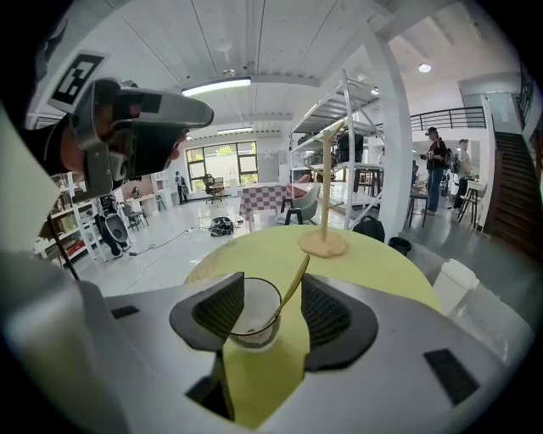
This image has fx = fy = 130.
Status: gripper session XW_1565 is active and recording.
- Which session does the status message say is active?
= XW_1565
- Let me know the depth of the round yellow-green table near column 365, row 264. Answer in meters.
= 0.29
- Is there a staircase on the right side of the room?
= Yes, a dark staircase is on the right.
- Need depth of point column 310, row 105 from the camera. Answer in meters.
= 2.58
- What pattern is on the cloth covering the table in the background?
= It has a checkered pattern.
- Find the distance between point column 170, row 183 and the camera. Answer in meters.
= 4.72
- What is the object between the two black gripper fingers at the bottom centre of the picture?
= It is a cup with a stick-like utensil in it.
